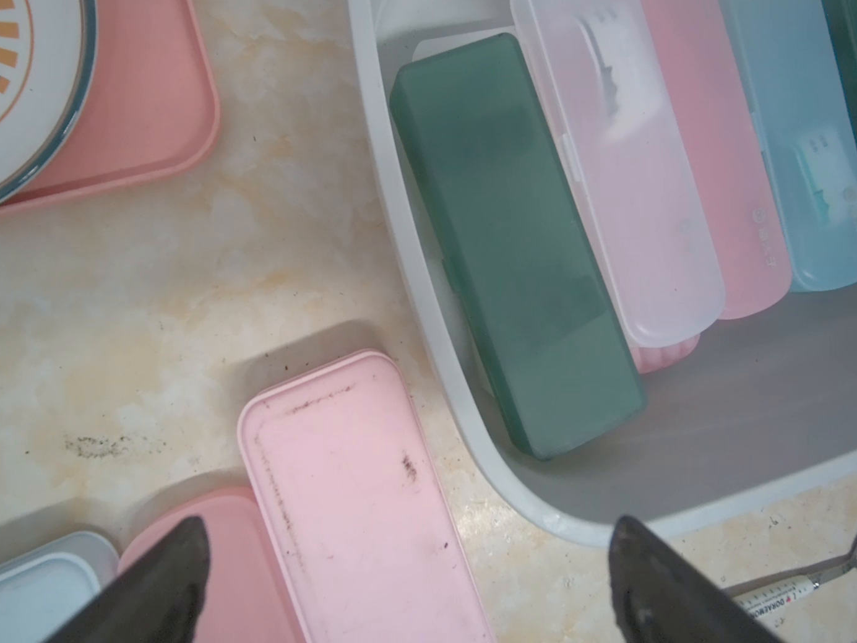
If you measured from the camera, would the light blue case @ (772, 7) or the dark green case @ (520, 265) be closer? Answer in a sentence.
Of the light blue case @ (772, 7) and the dark green case @ (520, 265), nearest the camera position is the dark green case.
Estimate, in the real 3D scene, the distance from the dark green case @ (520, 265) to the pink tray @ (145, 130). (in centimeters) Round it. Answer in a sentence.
The vector from the dark green case @ (520, 265) to the pink tray @ (145, 130) has a length of 22 centimeters.
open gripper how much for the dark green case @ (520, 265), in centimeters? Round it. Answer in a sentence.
Side to side, the width of the dark green case @ (520, 265) is about 7 centimeters.
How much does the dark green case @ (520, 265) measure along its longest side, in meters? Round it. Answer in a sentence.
The length of the dark green case @ (520, 265) is about 0.19 meters.
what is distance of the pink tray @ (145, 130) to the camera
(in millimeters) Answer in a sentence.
The depth of the pink tray @ (145, 130) is 232 millimeters.
